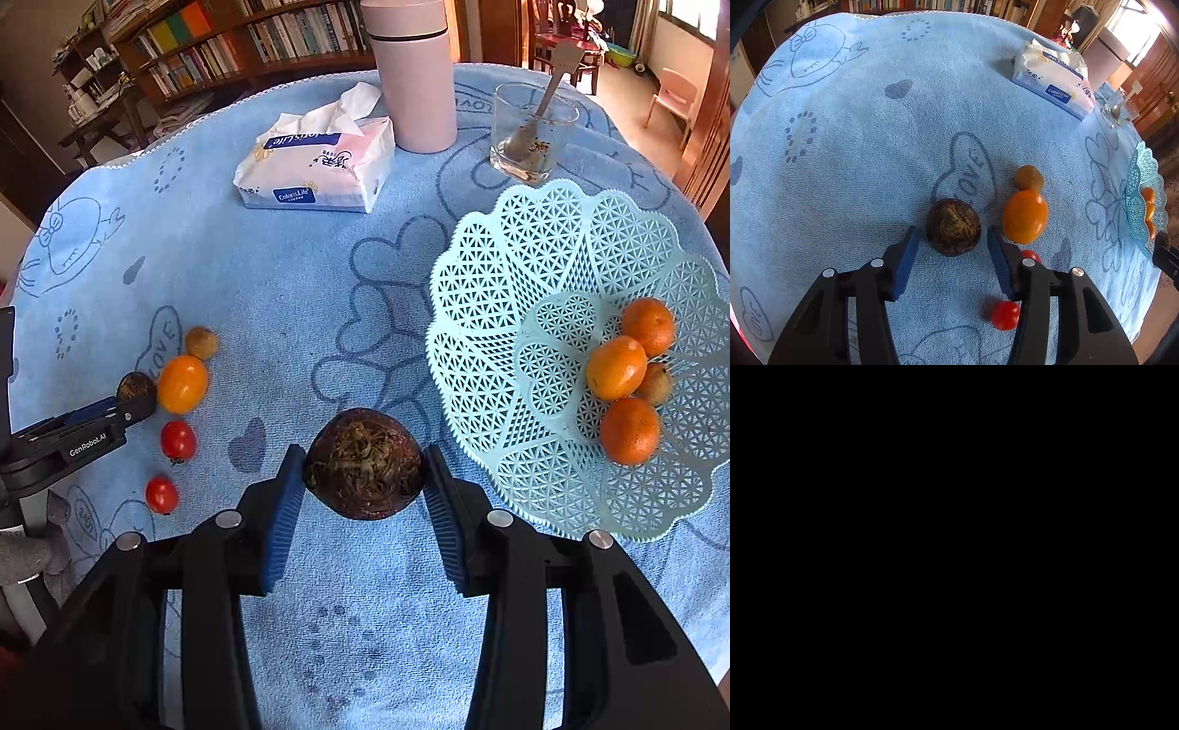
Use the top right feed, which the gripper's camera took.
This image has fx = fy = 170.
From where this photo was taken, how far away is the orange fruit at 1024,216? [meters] 0.115 meters
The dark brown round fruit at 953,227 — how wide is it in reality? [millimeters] 38 millimeters
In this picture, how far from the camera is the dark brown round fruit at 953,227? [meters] 0.110 meters
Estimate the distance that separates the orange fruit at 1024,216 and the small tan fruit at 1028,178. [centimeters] 3.7 centimeters
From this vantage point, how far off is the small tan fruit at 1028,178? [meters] 0.135 meters
